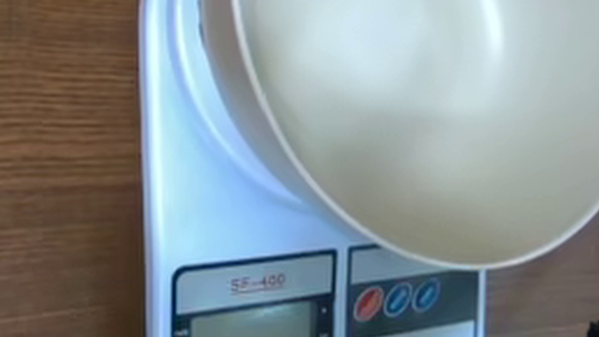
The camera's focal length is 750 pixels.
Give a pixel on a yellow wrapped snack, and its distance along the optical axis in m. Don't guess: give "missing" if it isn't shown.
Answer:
missing
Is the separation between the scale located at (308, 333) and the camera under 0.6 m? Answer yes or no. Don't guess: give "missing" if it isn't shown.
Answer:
Yes
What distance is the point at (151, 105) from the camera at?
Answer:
0.264 m
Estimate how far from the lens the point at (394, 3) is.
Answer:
0.290 m
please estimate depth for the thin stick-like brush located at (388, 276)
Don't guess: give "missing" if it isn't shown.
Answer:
missing
